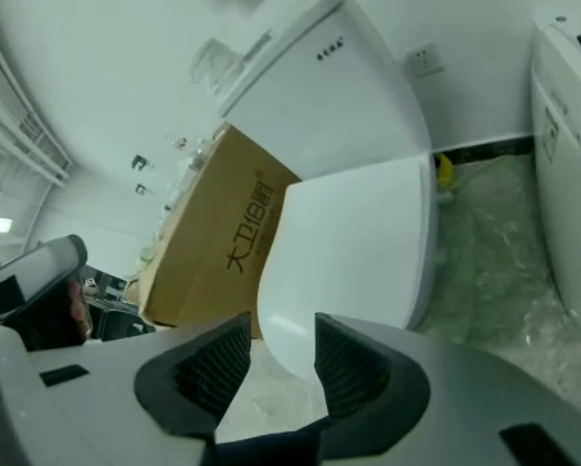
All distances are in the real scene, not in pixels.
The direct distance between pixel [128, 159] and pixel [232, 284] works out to 1.857 m.
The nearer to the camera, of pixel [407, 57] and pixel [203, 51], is pixel [203, 51].
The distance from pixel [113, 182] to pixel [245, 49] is 3.537 m.
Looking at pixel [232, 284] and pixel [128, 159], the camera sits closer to pixel [232, 284].
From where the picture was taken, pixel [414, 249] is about 0.263 m away.
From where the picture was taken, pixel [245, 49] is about 0.435 m away.
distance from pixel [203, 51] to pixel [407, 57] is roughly 0.490 m
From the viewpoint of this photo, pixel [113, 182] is 2.490 m away.
